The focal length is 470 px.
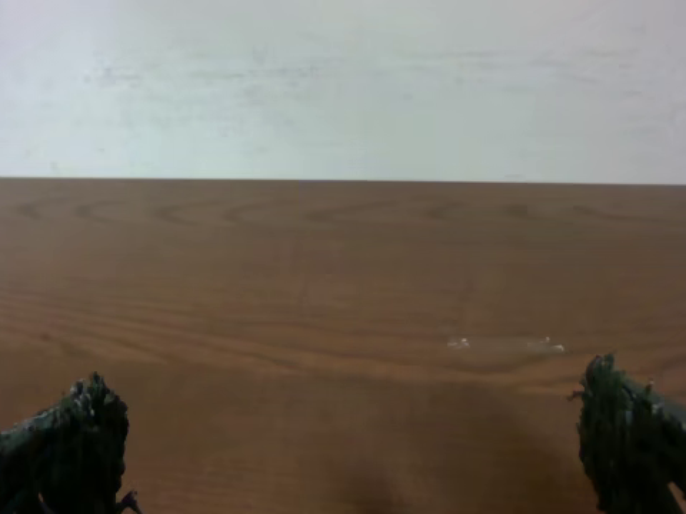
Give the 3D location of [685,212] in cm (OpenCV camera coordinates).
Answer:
(36.4, -4.8, 49.2)

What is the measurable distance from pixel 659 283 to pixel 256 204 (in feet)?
1.398

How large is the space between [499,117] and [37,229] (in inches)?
22.68

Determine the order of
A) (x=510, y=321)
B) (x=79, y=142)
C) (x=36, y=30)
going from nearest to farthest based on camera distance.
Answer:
(x=510, y=321)
(x=36, y=30)
(x=79, y=142)

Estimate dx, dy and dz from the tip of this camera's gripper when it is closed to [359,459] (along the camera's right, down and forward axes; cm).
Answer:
(1.0, 8.5, 17.8)

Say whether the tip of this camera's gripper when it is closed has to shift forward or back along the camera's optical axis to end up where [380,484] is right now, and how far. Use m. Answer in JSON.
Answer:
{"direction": "forward", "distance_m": 0.163}

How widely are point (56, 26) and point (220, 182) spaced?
0.275 meters

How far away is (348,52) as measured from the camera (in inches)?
21.34

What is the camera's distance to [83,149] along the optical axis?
2.167ft

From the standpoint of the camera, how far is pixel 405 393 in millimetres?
312

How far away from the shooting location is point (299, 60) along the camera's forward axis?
0.554m

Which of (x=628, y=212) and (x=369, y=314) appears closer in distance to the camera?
(x=369, y=314)

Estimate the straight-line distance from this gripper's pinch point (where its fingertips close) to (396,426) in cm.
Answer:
21.1

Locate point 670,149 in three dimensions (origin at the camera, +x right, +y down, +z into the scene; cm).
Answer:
(38.8, -12.8, 54.6)

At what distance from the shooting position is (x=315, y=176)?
0.629 m

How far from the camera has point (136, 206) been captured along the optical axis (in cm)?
59.7

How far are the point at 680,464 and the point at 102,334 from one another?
1.329 ft

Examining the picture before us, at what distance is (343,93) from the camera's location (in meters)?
0.567

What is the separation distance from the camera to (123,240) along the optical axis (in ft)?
1.706

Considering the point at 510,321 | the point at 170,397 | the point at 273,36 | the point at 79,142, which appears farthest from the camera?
the point at 79,142

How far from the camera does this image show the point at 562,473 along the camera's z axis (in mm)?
257

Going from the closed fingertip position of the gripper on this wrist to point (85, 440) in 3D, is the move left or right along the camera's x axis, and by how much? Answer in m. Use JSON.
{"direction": "left", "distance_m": 0.046}

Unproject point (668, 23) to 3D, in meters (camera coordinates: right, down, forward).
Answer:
(0.342, -0.246, 0.484)

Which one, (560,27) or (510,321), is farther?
(560,27)

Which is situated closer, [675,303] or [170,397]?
[170,397]

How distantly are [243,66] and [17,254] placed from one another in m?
0.338

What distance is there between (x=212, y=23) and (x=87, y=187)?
0.299 m
